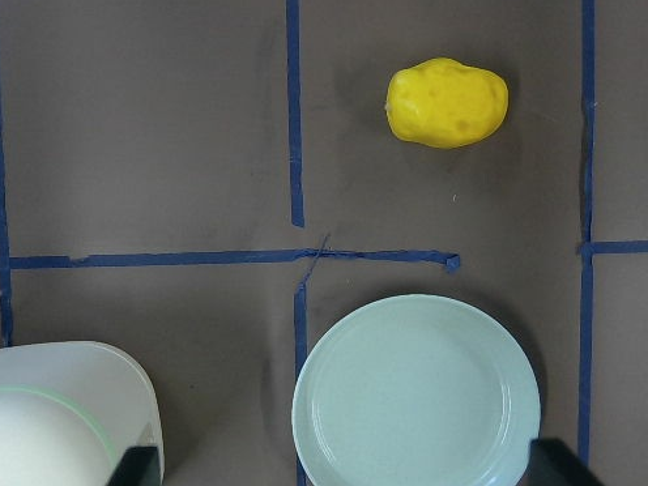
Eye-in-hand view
From where the picture was taken, pixel (295, 167) is about 19.5 inches away.
The direct distance between pixel (480, 363) and pixel (139, 140) works out to 13.2 inches.
From the look of it, pixel (276, 69) is 19.1 inches from the camera.
The estimated depth of pixel (82, 311) from the camera is 19.7 inches.
